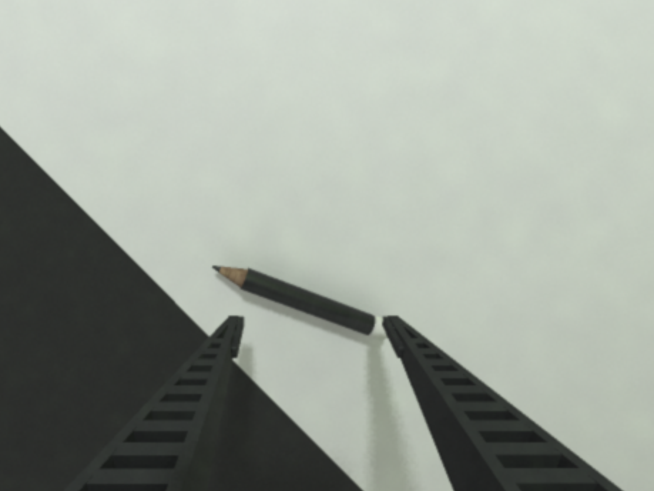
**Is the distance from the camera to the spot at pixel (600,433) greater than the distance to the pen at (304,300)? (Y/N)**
Y.

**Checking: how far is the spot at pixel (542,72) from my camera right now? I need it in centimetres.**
13.0 centimeters.

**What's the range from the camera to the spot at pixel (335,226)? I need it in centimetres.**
14.3 centimeters.

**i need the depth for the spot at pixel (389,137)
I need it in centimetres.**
13.1 centimeters.

